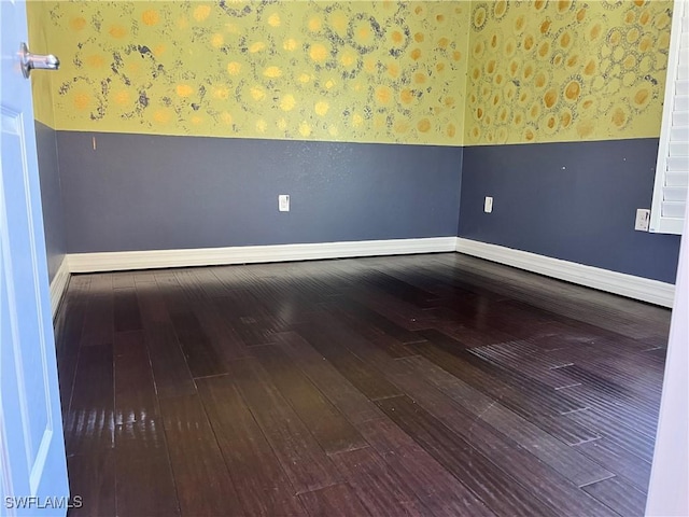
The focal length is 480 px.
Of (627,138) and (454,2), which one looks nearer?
(627,138)

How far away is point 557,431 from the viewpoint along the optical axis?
1332 mm

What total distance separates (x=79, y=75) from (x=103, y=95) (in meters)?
0.16

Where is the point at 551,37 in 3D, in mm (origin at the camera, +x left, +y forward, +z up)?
(-1314, 3070, 1403)

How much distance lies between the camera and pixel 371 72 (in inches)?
139

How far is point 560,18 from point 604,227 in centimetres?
133

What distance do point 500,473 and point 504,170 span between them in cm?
277

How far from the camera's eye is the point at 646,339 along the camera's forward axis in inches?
80.9

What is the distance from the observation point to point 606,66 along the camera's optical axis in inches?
108

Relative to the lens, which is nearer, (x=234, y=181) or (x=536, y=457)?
(x=536, y=457)

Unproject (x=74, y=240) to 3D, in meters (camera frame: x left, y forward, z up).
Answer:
(1.66, 2.98, 0.11)

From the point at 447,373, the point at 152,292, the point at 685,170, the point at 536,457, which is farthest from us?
the point at 152,292

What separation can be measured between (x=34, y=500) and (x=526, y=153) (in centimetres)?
330

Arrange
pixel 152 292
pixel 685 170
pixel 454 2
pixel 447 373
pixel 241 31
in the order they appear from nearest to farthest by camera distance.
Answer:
pixel 447 373
pixel 685 170
pixel 152 292
pixel 241 31
pixel 454 2

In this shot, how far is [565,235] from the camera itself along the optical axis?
10.1 ft

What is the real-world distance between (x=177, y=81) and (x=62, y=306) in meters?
1.55

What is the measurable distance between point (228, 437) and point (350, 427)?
1.07 feet

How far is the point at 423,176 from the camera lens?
12.7 feet

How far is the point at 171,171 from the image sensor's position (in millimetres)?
3143

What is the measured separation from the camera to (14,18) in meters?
0.77

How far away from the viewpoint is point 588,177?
2912 millimetres

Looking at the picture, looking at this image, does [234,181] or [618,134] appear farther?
[234,181]

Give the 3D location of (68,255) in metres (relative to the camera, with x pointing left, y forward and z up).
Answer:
(1.69, 2.96, 0.02)
